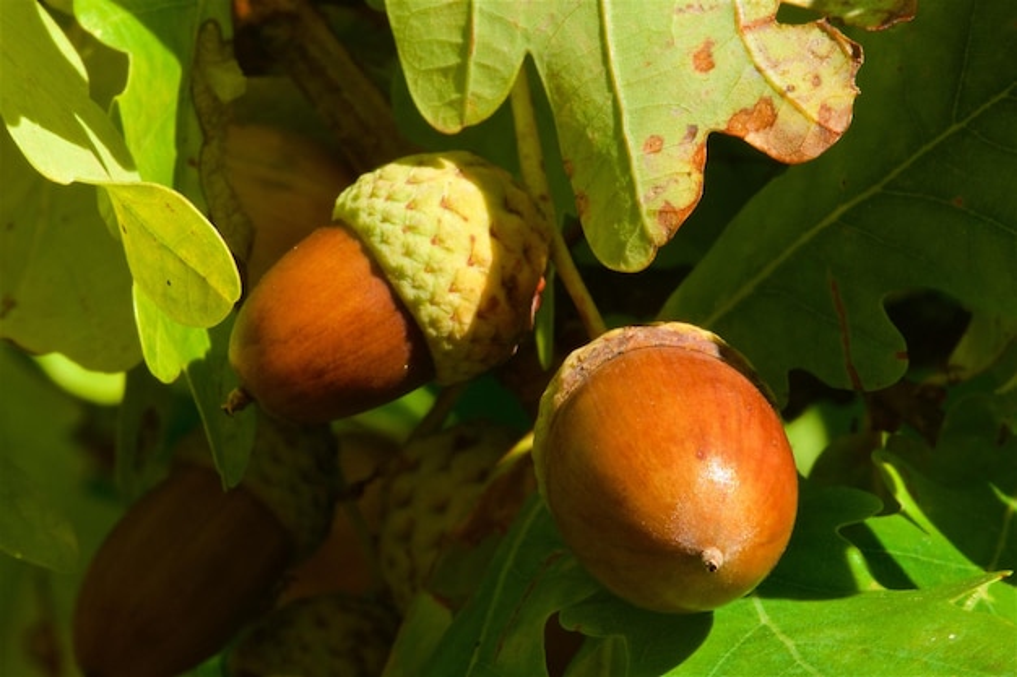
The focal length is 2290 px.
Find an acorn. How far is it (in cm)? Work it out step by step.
Position in the image: (395, 289)
Edge pixels: (236, 400), (532, 202)
Span in pixels = sqrt((532 - 236)^2 + (400 - 202)^2) = 356 px
Actual span: about 2.8 cm
Depth = focal length * actual span / span in pixels = 2290 * 2.8 / 356 = 18.0 cm
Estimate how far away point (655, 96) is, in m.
0.171
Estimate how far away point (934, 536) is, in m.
0.180
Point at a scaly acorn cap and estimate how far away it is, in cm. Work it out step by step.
Position in the image: (454, 252)
Edge pixels: (400, 159), (510, 354)
Span in pixels = sqrt((510 - 400)^2 + (354 - 159)^2) = 224 px
Actual span: about 1.8 cm
Depth = focal length * actual span / span in pixels = 2290 * 1.8 / 224 = 18.4 cm
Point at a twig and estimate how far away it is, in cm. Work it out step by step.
Position in the image: (546, 205)
Edge pixels: (520, 68), (592, 335)
Span in pixels = sqrt((592 - 520)^2 + (335 - 68)^2) = 277 px
Actual span: about 2.2 cm
Depth = focal length * actual span / span in pixels = 2290 * 2.2 / 277 = 18.2 cm
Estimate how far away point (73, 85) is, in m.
0.178
